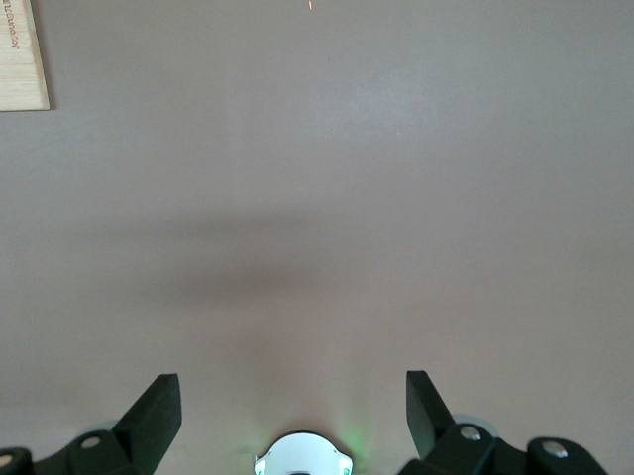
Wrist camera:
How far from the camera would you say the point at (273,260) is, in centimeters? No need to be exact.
Roughly 66 centimeters.

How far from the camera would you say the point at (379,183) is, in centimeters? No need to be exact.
Roughly 63 centimeters.

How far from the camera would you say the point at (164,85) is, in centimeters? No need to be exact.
Roughly 60 centimeters.

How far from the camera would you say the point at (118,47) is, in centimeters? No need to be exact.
Roughly 58 centimeters.

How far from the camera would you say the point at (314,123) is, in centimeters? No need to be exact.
Roughly 61 centimeters.

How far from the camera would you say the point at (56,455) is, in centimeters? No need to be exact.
Roughly 11 centimeters.

